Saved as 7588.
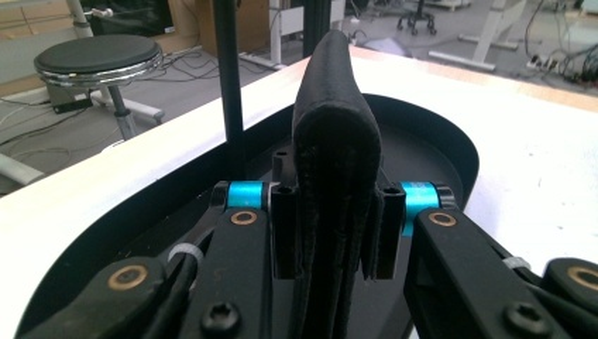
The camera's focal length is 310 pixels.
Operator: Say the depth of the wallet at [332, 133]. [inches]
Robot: 2.8 in
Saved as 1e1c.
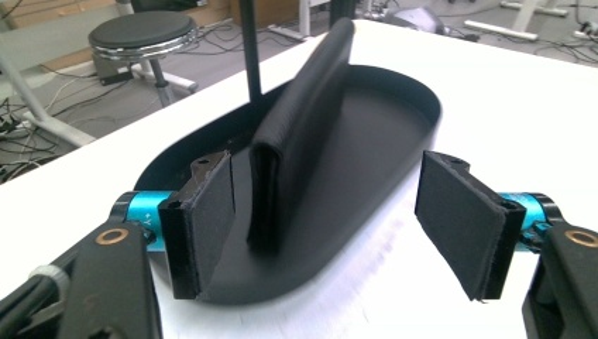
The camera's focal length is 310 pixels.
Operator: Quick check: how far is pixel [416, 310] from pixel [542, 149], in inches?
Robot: 8.4 in
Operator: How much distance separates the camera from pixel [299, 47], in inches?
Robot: 19.7 in
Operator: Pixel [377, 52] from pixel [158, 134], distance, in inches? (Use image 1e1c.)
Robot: 12.6 in
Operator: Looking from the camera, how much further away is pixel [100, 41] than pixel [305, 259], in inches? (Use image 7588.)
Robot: 32.3 in
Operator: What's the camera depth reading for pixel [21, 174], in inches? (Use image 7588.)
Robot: 43.9 in
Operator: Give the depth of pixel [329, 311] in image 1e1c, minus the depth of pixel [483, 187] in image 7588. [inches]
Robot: -2.1 in
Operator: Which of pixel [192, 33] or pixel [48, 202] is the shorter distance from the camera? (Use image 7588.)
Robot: Pixel [48, 202]
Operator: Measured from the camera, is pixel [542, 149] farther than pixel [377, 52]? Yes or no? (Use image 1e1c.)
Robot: No
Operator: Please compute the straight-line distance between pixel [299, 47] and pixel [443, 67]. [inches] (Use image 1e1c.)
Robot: 8.7 in
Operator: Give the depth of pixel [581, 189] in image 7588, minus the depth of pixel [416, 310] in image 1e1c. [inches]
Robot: 2.1 in
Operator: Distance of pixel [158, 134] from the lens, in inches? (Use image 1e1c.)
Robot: 13.3 in
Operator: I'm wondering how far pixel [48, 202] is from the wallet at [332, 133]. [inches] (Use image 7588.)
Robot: 9.8 in
